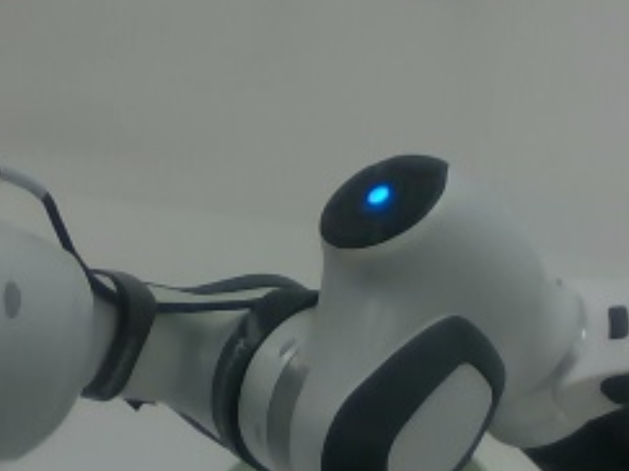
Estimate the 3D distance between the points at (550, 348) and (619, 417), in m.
0.084
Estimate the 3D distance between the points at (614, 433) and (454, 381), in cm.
15.2
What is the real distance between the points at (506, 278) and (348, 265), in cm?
8.1
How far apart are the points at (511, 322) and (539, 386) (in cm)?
4.9
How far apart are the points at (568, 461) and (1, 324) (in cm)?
38.7
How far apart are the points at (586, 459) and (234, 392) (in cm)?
20.7
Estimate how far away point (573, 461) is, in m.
0.870
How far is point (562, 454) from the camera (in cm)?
86.5
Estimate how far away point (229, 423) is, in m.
0.819
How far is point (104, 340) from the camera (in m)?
0.781
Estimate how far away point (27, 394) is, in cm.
62.5
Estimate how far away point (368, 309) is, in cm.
75.5
